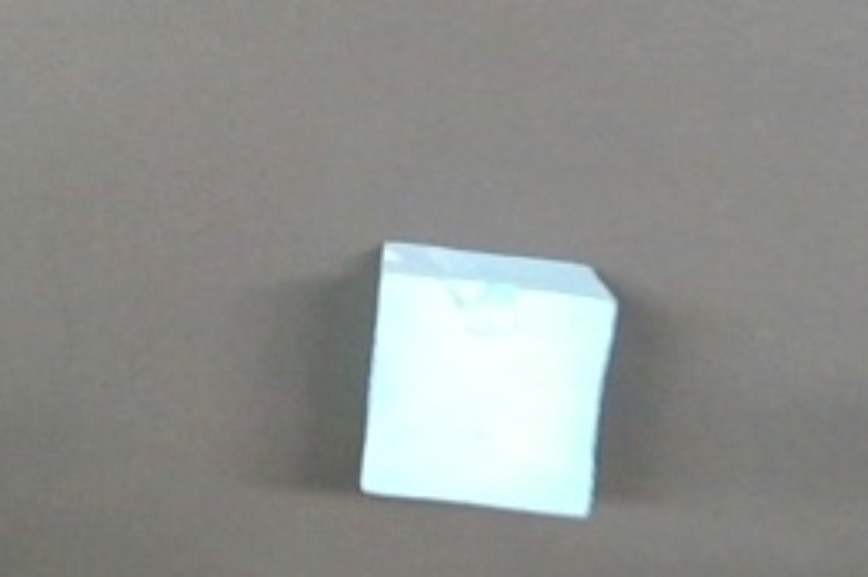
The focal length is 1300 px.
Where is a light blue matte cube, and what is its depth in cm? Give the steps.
Location: (492, 338)
Endpoints: (373, 367), (602, 392)
Size in pixels = √((602 − 373)² + (392 − 367)²) = 230 px
Physical size ≈ 5.8 cm
Distance from the camera = focal length × physical size ÷ size in pixels = 1300 × 5.8 ÷ 230 = 32.8 cm
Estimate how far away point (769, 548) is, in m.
0.40
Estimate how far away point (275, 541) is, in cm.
40.1
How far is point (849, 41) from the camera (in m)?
0.37
